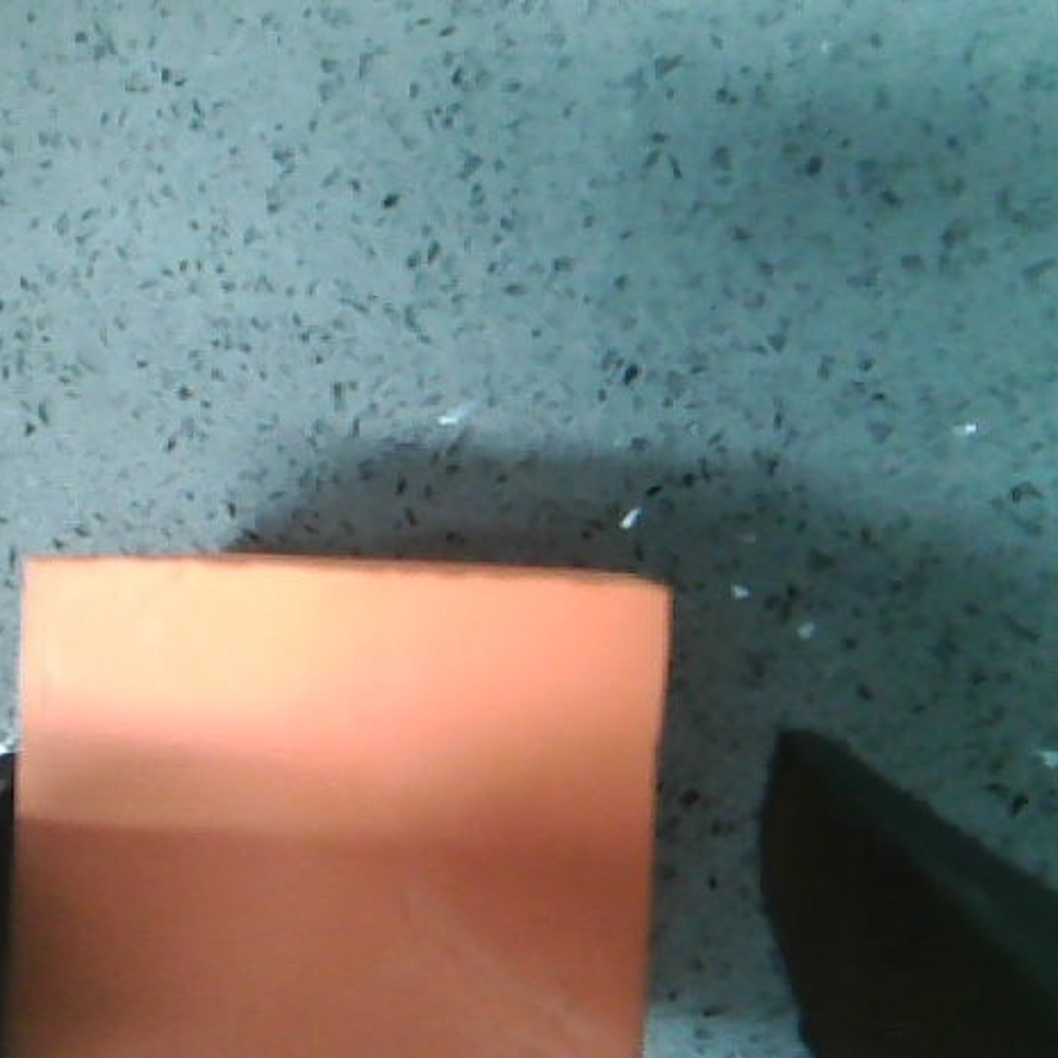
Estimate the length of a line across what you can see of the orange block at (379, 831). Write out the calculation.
True size ≈ 5.2 cm
Opposite edges: (19, 820), (651, 840)
Size in the image = √((651 - 19)² + (840 - 820)²) = 632 px
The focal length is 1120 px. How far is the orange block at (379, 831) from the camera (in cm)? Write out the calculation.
Distance = focal length · true size / size in the image = 1120 · 5.2 / 632 = 9.2 cm
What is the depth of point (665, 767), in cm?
15.2
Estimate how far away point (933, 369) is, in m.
0.15
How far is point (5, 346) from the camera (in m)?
0.17
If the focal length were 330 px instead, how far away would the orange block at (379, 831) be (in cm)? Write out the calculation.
Distance = focal length · true size / size in the image = 330 · 5.2 / 632 = 2.7 cm
